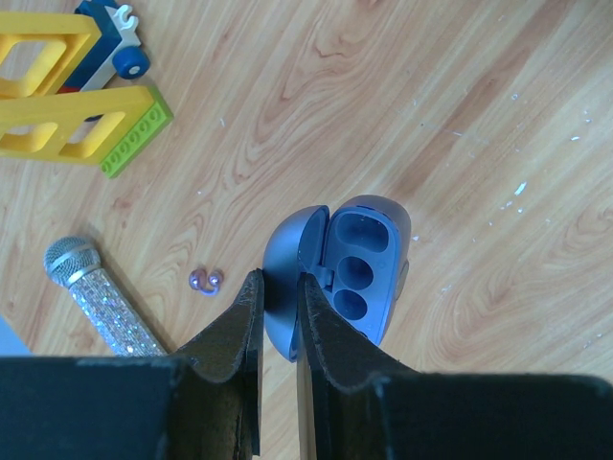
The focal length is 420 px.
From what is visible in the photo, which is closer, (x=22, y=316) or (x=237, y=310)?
(x=237, y=310)

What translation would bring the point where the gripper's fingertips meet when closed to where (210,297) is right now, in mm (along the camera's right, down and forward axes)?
(-80, 43, 226)

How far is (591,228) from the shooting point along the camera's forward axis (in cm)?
24.5

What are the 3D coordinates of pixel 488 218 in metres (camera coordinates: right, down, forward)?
(0.115, -0.007, 0.266)

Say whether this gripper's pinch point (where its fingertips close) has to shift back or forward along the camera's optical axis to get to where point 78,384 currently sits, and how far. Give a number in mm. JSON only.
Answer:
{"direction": "back", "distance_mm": 117}

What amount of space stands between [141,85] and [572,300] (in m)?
0.346

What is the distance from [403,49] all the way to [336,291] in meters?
0.182

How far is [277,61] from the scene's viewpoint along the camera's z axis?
0.301 m

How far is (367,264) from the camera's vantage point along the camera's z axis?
0.154 metres

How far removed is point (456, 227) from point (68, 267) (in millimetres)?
346

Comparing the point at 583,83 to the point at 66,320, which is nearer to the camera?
the point at 583,83

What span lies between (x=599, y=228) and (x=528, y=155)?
5.7cm

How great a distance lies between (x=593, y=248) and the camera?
0.247m

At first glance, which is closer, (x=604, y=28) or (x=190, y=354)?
(x=190, y=354)

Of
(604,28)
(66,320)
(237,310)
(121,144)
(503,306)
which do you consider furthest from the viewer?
(66,320)

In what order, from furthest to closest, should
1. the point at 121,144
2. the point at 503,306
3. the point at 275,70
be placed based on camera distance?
1. the point at 121,144
2. the point at 275,70
3. the point at 503,306

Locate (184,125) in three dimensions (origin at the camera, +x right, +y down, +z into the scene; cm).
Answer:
(-10.4, -8.9, 34.6)

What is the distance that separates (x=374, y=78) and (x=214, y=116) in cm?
13.3

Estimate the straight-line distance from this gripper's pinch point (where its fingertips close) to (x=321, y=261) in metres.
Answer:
0.018

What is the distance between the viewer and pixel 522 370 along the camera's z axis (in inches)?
10.93

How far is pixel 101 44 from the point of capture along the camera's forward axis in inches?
12.42

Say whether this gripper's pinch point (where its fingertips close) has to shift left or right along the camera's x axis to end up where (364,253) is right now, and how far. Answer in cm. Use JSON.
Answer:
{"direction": "right", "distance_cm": 2.9}

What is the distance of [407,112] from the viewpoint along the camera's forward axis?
10.73 inches

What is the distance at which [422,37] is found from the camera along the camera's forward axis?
0.851ft

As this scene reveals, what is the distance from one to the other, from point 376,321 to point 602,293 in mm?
177

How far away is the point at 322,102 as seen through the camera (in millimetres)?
294

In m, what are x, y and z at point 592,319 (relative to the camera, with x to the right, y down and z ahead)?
(0.172, 0.054, 0.255)
